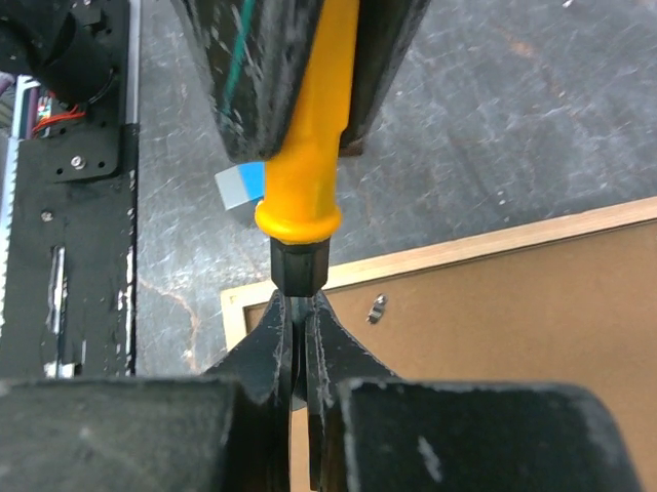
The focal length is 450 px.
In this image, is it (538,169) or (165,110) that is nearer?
(538,169)

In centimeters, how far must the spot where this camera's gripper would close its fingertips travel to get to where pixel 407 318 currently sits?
17.7

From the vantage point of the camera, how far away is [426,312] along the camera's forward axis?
1.019ft

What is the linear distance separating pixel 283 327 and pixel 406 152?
0.28m

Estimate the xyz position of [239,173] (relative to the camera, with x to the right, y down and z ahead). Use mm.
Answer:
(-67, -54, 332)

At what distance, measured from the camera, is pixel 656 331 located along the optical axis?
29.2 centimetres

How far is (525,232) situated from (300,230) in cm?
25.7

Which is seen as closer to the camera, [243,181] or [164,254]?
[243,181]

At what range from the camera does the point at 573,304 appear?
0.30 meters

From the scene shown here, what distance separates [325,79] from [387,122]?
30.1 centimetres

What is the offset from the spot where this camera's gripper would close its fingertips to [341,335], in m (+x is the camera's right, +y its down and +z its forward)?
(0.012, 0.003, -0.049)

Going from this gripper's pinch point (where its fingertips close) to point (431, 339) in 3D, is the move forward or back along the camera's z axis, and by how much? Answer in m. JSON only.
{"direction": "forward", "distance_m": 0.156}

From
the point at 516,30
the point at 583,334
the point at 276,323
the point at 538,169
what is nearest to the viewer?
the point at 276,323

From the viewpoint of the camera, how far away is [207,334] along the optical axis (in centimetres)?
33.5

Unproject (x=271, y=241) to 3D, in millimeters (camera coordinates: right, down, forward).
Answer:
(-13, -1, 100)

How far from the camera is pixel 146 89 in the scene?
40.1 centimetres

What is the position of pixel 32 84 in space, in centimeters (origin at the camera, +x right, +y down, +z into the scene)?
(-28.8, -15.7, 41.5)

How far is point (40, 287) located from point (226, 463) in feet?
1.30

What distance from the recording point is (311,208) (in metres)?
0.09

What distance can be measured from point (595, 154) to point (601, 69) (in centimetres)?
7.3

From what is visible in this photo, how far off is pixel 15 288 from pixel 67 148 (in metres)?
0.13

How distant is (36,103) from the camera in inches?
16.05

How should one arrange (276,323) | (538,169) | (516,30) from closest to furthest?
1. (276,323)
2. (538,169)
3. (516,30)

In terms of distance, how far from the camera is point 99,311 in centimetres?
34.8

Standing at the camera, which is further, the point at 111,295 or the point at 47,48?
the point at 111,295

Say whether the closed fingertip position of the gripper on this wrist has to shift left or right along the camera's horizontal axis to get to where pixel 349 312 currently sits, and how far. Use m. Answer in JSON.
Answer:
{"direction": "right", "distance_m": 0.024}

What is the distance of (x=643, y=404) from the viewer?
283 millimetres
